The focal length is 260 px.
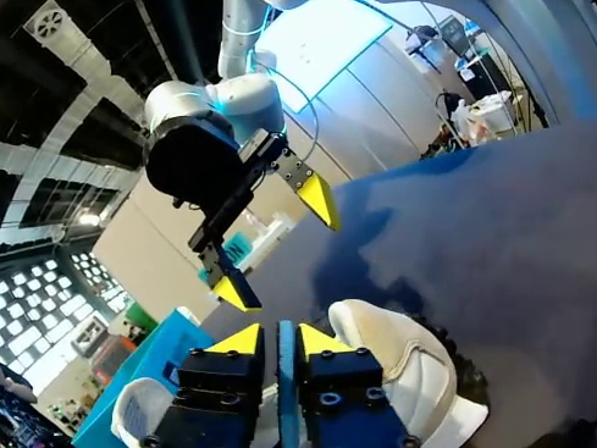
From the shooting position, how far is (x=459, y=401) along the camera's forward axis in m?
0.10

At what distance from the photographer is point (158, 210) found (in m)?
2.17

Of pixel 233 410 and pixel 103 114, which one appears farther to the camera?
pixel 103 114

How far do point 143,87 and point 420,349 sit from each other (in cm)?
698.1

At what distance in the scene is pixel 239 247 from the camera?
67.52 inches

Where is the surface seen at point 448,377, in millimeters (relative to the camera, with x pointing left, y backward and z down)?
(-80, -100, 79)

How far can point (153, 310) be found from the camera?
223.9 cm

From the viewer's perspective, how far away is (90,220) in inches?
235.05

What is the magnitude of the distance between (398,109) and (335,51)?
1057mm

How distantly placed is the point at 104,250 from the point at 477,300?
9.480 feet

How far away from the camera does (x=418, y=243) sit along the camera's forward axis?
0.31 meters

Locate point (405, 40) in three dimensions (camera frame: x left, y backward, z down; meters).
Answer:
(-1.235, -2.161, -2.030)

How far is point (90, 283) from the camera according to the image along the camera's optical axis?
549.4 cm

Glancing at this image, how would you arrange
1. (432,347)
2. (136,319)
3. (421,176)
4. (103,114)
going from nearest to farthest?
(432,347)
(421,176)
(136,319)
(103,114)

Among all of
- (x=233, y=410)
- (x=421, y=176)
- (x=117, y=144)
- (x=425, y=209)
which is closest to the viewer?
(x=233, y=410)

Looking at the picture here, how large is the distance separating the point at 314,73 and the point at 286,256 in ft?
4.86

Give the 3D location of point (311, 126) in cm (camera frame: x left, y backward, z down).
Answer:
(-12.0, -206.0, -81.8)

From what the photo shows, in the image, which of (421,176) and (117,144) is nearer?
(421,176)

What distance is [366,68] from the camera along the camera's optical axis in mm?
2167

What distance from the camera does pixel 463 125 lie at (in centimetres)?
177.1

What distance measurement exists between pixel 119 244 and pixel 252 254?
1.56 metres

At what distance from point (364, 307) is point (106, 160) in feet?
24.36

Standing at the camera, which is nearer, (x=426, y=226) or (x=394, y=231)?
(x=426, y=226)
